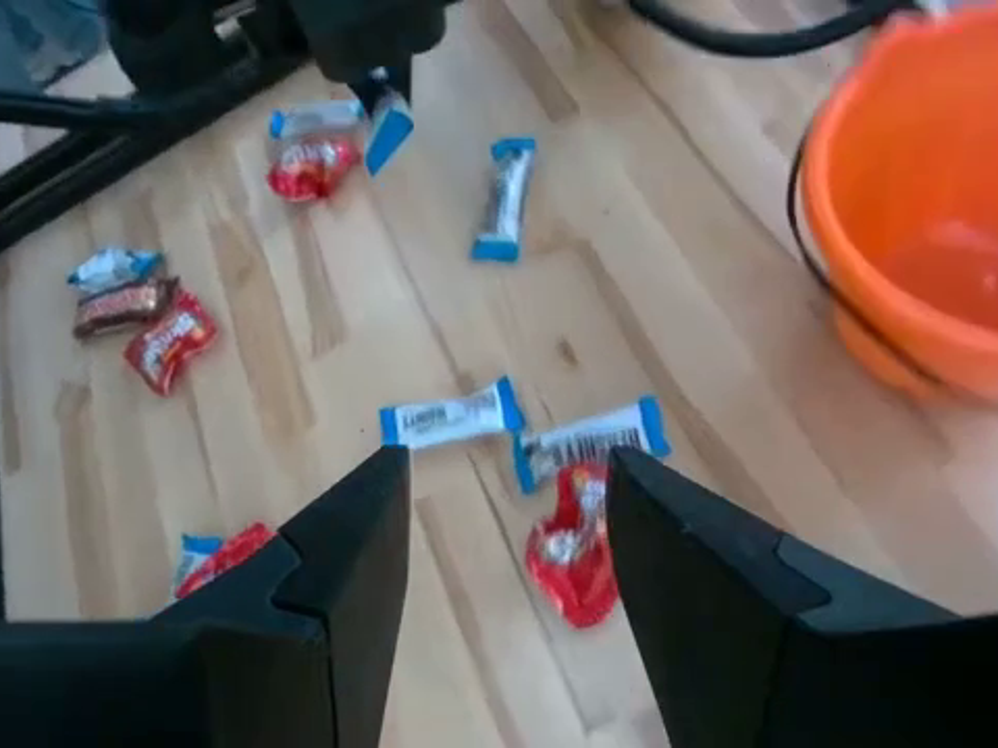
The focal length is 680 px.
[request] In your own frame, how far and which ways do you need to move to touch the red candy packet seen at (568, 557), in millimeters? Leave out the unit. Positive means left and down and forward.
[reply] (-48, +169, +213)
